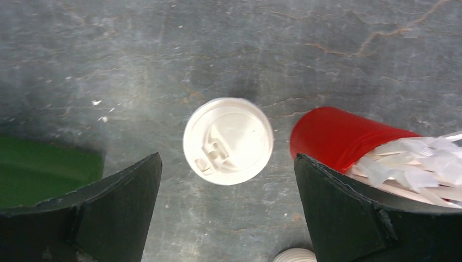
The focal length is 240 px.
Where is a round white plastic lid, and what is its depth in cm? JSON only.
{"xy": [228, 131], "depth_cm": 22.6}
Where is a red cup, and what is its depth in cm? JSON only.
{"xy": [334, 136], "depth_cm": 25.2}
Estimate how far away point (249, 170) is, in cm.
23.4
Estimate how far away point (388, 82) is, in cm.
34.2
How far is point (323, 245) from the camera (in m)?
0.104
